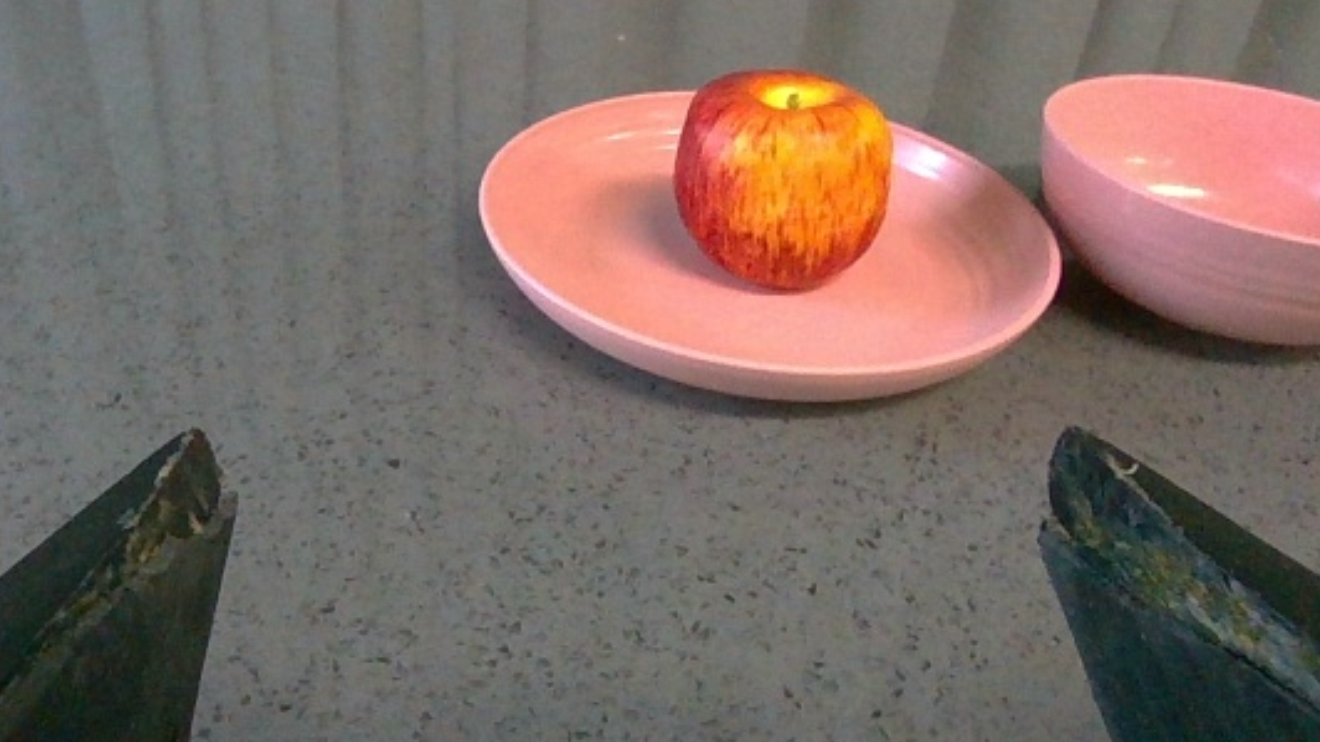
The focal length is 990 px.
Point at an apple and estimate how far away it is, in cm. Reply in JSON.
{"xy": [785, 152], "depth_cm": 30.3}
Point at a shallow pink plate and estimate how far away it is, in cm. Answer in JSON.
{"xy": [956, 276], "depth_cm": 33.8}
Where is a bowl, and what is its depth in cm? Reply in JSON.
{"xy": [1169, 152], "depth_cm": 38.2}
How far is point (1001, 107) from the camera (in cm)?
50.8
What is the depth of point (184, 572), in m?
0.088
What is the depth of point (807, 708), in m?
0.205
